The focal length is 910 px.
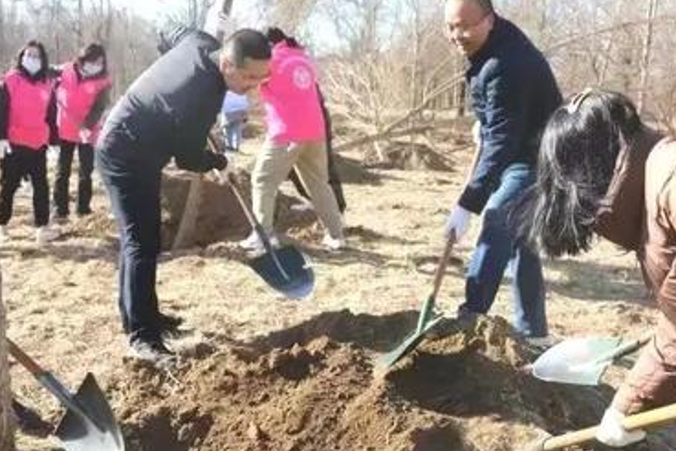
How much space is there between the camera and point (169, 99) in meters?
4.21

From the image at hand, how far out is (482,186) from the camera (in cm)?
430

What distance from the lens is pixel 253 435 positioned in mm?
3317

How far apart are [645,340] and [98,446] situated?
194cm

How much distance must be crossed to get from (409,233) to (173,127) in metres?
3.74

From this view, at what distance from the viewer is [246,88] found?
4.06m

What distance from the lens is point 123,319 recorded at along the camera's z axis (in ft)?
14.6

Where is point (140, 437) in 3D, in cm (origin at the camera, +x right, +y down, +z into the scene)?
(-74, 79, 344)

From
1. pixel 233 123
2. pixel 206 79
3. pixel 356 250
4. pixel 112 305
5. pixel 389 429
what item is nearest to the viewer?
pixel 389 429

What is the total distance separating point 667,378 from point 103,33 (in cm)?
3066

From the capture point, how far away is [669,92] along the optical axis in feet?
44.2

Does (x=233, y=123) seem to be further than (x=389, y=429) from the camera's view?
Yes

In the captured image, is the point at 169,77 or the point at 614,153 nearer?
the point at 614,153

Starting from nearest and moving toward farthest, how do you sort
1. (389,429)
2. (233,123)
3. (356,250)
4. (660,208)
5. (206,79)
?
(660,208) → (389,429) → (206,79) → (356,250) → (233,123)

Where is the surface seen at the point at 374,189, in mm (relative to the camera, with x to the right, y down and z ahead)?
(415, -404, 10195)

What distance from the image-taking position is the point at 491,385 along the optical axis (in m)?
3.57

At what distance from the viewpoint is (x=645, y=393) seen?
229 cm

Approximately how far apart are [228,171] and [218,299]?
0.81 metres

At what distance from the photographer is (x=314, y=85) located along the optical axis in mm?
6617

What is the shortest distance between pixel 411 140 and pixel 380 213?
4.32 metres

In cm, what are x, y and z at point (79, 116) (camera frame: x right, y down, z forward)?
(-226, -96, 804)

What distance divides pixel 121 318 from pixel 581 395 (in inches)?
89.8

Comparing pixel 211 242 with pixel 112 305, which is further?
pixel 211 242
